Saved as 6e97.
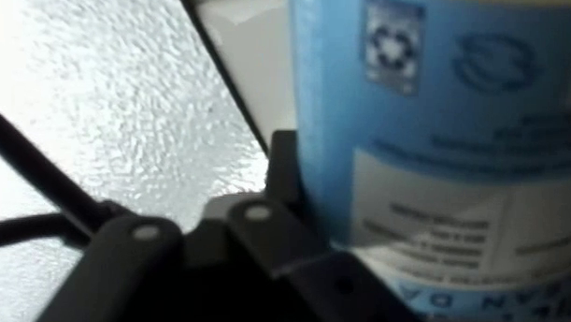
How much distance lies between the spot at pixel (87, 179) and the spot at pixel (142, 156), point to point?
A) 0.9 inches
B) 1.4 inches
B
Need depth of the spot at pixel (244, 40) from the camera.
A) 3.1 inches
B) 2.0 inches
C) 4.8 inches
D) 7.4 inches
D
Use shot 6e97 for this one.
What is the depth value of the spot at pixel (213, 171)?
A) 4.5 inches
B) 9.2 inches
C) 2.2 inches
B
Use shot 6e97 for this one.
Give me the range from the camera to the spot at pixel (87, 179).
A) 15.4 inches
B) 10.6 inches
B
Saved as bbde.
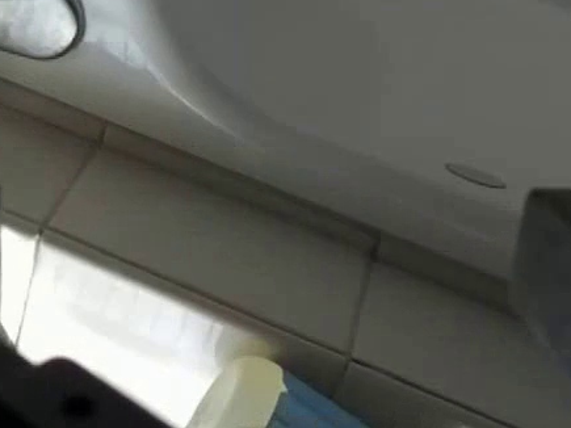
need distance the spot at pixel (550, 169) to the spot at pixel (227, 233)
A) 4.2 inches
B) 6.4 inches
B
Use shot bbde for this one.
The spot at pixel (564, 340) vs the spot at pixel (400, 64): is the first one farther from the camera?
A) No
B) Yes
A
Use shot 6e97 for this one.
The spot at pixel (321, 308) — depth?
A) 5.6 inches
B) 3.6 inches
B
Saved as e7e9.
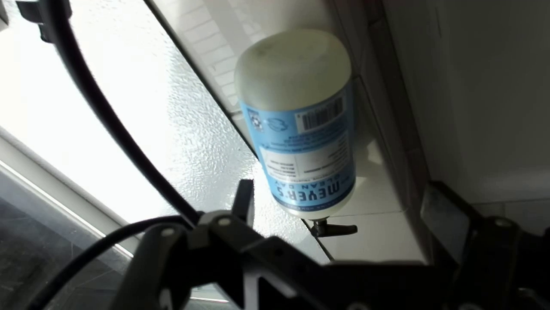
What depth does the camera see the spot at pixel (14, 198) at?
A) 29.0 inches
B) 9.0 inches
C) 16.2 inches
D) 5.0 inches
C
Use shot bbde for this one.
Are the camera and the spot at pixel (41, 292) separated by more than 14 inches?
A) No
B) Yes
B
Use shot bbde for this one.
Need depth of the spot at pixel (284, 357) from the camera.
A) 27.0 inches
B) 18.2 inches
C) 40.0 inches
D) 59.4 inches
B
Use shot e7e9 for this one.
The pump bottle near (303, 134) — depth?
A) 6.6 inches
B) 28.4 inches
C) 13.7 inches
A
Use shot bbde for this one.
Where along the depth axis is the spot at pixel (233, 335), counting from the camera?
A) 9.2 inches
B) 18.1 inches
B
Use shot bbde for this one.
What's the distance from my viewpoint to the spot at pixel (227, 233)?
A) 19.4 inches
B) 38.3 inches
A
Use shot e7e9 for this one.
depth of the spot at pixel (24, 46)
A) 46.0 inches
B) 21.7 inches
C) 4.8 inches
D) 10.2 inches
D
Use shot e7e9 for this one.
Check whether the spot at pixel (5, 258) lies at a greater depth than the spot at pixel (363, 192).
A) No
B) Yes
B
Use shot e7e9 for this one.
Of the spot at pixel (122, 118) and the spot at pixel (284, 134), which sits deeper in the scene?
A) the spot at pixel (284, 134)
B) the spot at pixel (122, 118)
B
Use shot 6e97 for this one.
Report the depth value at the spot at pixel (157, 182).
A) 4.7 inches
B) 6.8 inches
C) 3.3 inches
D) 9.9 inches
D
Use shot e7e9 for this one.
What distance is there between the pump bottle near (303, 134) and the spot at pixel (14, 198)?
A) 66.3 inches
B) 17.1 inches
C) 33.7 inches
B
